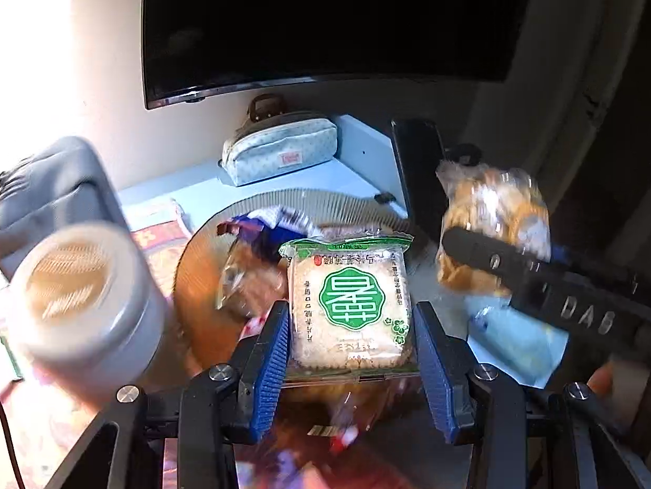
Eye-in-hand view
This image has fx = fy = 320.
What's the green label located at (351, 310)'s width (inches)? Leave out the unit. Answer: 0.9
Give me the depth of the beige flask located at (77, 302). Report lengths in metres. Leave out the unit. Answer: 0.077
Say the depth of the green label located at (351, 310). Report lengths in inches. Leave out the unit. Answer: 4.2
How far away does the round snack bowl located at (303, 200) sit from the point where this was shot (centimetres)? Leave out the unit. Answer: 37.3
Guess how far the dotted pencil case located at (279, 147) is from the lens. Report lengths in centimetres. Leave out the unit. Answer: 47.4
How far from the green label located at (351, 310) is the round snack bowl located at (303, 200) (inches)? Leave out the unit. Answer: 10.9
